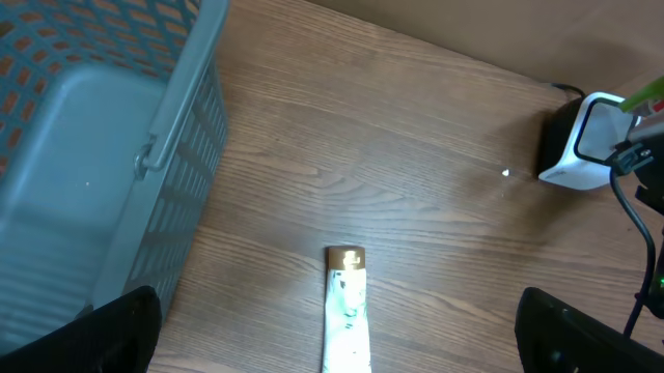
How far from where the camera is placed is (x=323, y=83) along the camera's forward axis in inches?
19.80

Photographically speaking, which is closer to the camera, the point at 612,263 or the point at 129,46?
the point at 129,46

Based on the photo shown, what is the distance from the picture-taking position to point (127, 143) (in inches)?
17.86

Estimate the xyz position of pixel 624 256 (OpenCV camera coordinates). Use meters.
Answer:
(0.456, 0.109, 0.523)

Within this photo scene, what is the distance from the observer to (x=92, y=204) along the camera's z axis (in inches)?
17.17

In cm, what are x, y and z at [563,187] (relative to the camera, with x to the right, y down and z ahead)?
(36.4, -0.1, 52.8)

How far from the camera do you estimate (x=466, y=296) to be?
0.482 m

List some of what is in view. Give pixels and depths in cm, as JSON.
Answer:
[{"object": "scanner", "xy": [581, 155], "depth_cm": 45.6}]

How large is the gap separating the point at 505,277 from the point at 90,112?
631mm

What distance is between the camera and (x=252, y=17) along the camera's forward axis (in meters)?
0.505

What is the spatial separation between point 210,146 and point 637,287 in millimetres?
657

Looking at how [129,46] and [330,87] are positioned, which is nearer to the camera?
[129,46]

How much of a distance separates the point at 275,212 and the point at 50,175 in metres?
0.296

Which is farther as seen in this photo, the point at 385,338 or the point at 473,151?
the point at 473,151

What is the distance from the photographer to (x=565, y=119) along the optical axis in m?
0.486

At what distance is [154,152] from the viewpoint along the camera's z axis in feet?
0.696

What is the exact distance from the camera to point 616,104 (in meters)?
0.452

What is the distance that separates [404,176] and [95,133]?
431 mm
